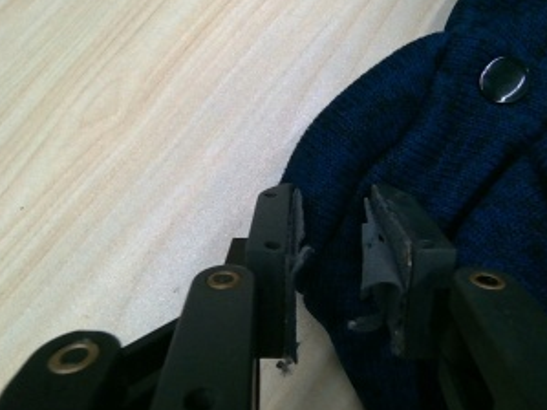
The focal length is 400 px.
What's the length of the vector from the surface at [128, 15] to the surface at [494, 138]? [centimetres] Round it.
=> 14
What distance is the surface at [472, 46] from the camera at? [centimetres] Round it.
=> 9
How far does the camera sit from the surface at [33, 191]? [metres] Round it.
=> 0.14
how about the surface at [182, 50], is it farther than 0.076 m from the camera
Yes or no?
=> Yes
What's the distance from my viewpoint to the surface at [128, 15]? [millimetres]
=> 158
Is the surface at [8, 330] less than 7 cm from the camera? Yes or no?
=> No
